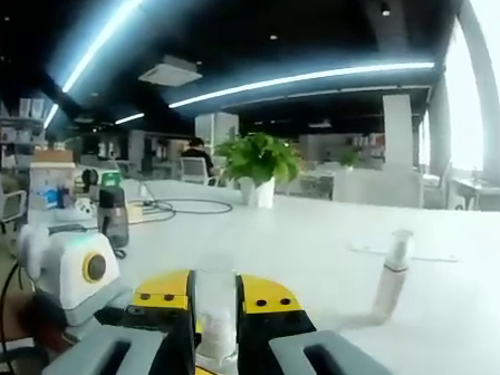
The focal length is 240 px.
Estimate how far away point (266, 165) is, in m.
0.92
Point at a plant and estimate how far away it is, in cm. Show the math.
Position in the image: (261, 157)
Edge pixels: (225, 164), (296, 152)
Size in pixels = sqrt((296 - 225)^2 + (164 - 152)^2) = 72 px
Physical size: about 29.7 cm
Distance from the camera = focal length * physical size / size in pixels = 240 * 29.7 / 72 = 99.0 cm
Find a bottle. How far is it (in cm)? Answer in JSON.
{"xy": [393, 278], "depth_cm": 20.0}
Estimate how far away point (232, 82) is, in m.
4.20
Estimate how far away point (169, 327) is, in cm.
6.0
